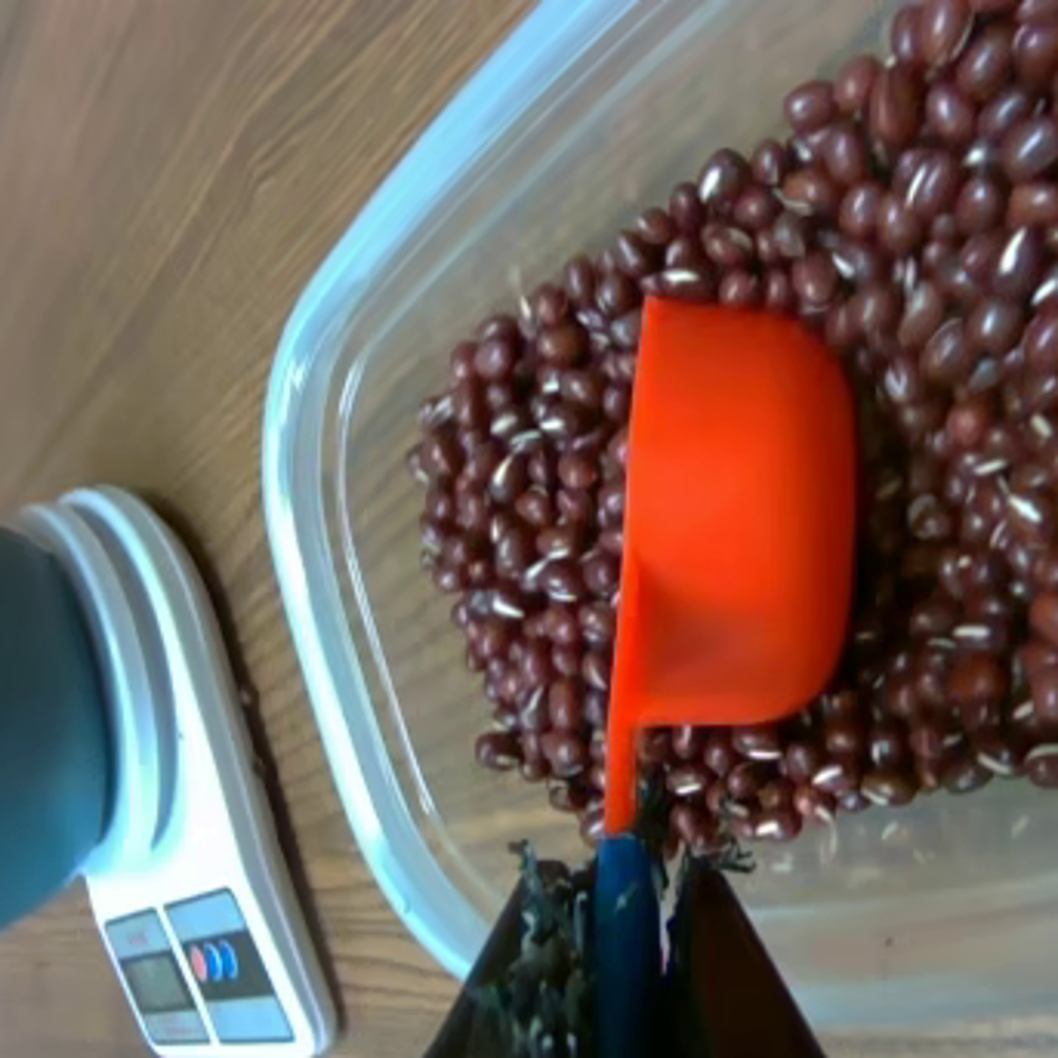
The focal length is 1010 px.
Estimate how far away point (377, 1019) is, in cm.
31.7
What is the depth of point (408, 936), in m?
0.30
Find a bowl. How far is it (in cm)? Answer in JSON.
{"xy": [1013, 896], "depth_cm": 10.6}
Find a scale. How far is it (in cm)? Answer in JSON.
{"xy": [195, 908], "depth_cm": 34.9}
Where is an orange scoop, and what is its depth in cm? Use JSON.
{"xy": [744, 436], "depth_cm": 12.1}
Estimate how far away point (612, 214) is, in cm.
14.2
